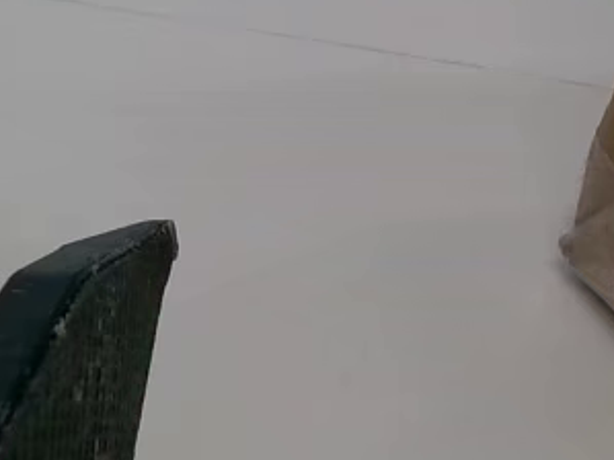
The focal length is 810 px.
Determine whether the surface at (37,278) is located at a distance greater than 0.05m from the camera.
Yes.
